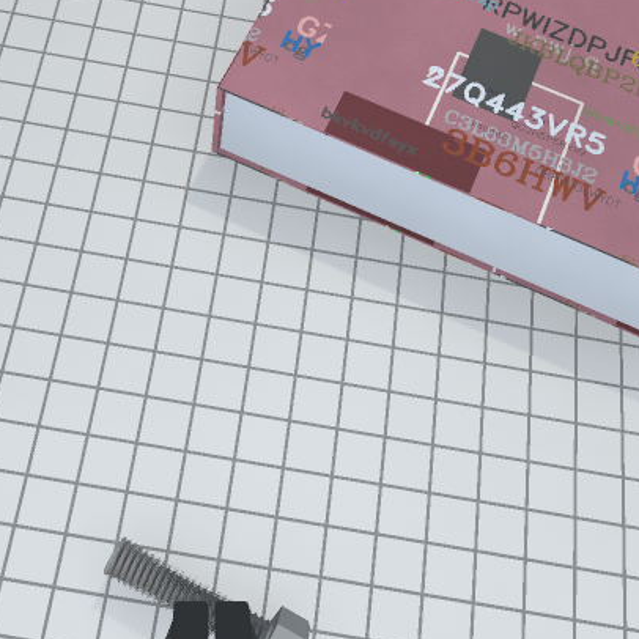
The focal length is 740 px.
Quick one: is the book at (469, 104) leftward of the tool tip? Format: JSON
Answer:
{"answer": false}
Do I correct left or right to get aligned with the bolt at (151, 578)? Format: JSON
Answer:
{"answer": "left"}
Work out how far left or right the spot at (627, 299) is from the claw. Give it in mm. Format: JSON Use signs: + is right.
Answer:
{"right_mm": 133}
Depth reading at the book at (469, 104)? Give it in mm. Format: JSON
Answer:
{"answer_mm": 231}
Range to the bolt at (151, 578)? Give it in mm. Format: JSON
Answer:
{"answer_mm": 201}
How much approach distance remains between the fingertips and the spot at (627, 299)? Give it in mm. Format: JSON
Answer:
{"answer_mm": 124}
